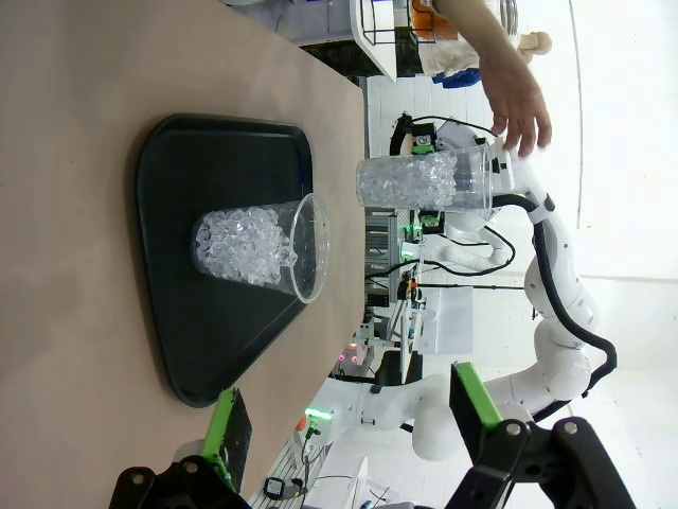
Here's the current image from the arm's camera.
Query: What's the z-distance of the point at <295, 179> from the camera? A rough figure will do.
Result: That's 0.5m.
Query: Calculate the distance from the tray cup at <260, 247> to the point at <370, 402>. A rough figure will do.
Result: approx 0.6m
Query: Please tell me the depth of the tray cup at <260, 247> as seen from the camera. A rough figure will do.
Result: Estimated at 0.3m.
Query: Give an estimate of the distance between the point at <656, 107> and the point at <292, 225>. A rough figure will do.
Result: Estimated: 3.9m.
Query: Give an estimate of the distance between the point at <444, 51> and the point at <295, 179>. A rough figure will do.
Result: About 1.9m, straight-line.
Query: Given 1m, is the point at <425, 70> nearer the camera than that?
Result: no
